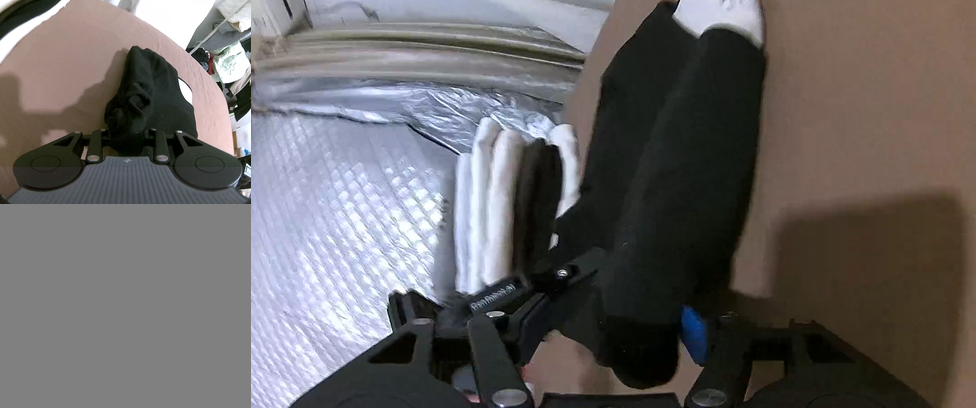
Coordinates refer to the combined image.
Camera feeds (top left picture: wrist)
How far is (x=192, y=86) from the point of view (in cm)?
37.0

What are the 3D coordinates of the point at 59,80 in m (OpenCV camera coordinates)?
(-0.113, -0.027, 0.166)

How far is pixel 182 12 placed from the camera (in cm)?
50.5

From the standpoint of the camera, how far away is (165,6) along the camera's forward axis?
495 mm

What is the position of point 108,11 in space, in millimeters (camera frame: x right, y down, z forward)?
(-75, -332, 353)

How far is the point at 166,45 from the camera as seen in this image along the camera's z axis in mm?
427

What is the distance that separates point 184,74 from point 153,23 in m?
0.41

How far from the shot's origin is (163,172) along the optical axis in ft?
0.15

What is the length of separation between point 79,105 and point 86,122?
29 mm

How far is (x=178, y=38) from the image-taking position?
0.63 m

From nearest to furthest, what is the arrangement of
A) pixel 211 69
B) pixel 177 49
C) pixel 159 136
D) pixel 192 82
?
pixel 159 136 < pixel 192 82 < pixel 177 49 < pixel 211 69

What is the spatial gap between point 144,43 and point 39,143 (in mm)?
374

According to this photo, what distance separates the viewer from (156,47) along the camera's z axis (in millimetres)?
368

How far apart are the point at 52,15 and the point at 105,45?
0.661ft

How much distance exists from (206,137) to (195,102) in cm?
12.5

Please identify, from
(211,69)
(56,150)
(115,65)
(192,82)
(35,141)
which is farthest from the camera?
(211,69)

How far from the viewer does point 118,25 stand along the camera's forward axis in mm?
325

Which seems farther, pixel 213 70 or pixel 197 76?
pixel 213 70

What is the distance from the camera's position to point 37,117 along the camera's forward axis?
0.13 m

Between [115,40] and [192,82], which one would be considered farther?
[192,82]

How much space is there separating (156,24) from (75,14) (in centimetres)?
49.7

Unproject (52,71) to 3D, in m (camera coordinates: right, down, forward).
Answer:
(-0.129, -0.045, 0.167)

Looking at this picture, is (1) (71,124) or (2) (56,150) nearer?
(2) (56,150)
